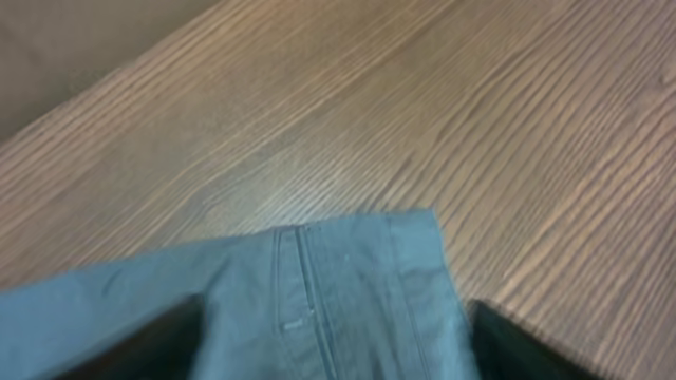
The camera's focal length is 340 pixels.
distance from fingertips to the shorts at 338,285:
0.168 m
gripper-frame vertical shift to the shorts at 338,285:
down 0.106 m
